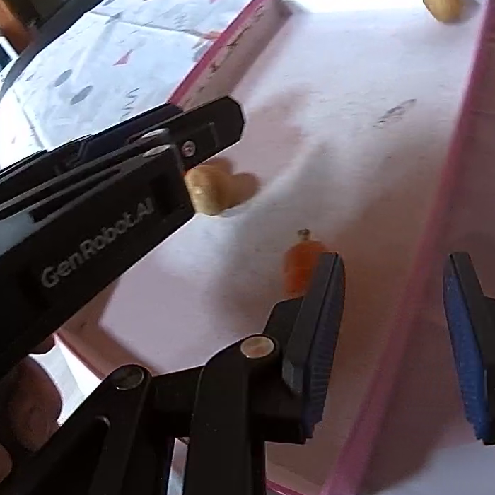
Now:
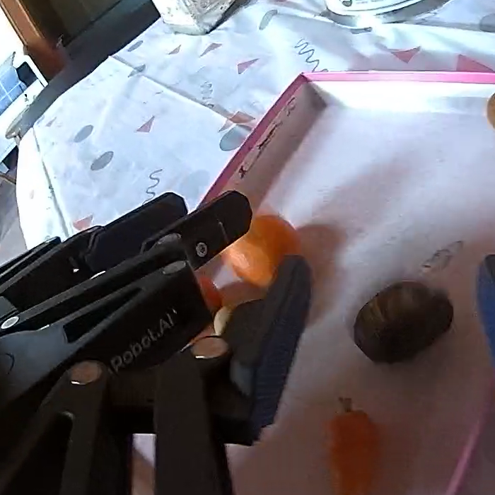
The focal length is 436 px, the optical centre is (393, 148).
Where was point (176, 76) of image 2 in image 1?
[151, 15]
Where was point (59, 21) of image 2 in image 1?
[30, 4]
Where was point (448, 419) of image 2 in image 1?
[406, 251]
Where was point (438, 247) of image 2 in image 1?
[392, 107]
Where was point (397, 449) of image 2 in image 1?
[358, 285]
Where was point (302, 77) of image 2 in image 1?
out of view
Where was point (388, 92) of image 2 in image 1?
out of view
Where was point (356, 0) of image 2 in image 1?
out of view
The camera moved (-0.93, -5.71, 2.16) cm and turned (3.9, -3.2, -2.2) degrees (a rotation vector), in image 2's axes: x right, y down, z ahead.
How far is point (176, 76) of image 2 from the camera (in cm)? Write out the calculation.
Same point in image 1: (151, 15)
Lens distortion: too large to triangulate
Depth ≈ 47.0 cm
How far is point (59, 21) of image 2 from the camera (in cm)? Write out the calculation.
Same point in image 1: (30, 4)
Lens distortion: too large to triangulate
Depth ≈ 297.6 cm
